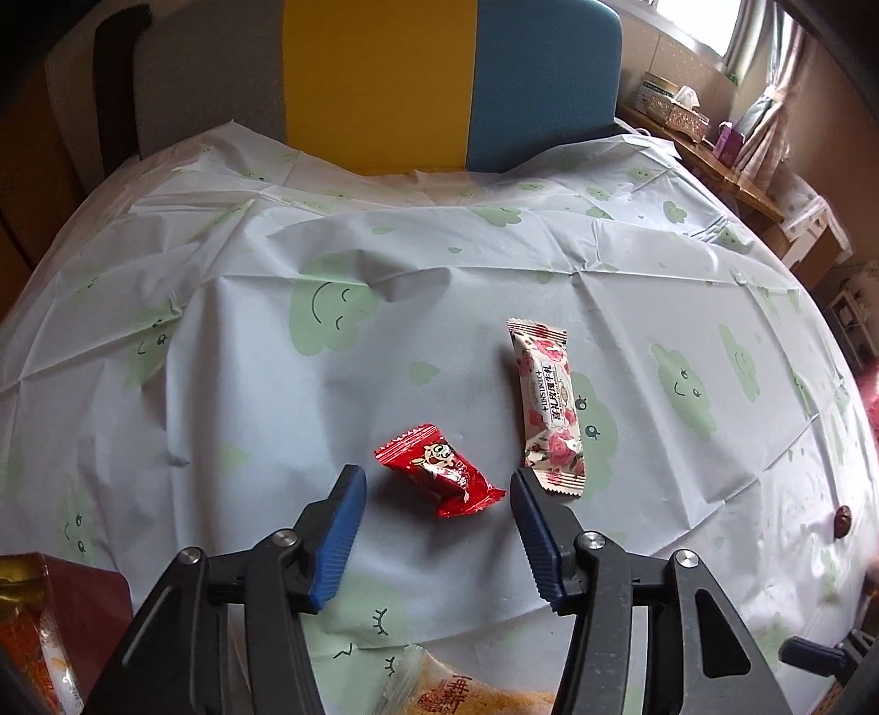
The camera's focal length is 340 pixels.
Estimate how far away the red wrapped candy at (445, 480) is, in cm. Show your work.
Physical size ≈ 3.9 cm
Edges: (398, 436), (478, 511)
Size in the image = √((478 - 398)² + (511 - 436)²) = 110 px
Depth = focal length · physical size / size in the image = 340 · 3.9 / 110 = 12.1 cm
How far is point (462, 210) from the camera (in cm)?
21.9
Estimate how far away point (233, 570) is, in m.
0.07
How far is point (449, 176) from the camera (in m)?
0.59
